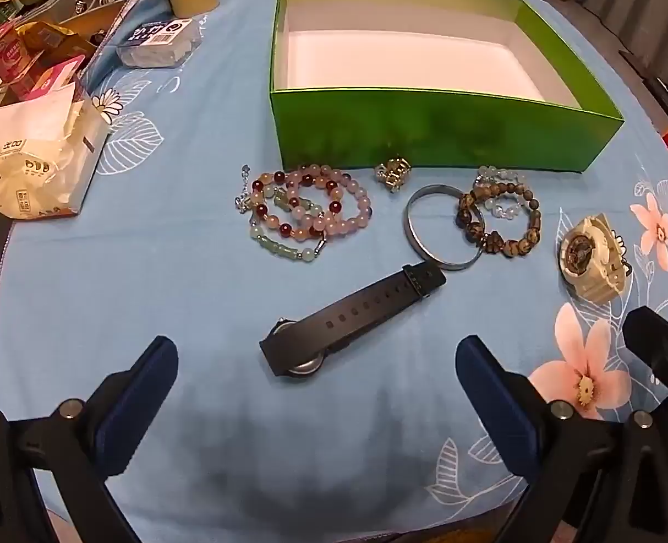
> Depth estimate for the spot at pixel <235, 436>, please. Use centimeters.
17.0 centimeters
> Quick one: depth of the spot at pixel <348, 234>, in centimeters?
21.6 centimeters
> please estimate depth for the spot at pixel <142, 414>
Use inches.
3.1 inches
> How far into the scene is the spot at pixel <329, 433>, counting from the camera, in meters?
0.173 meters
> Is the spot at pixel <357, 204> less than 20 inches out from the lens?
yep
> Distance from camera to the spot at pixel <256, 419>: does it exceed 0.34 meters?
nope
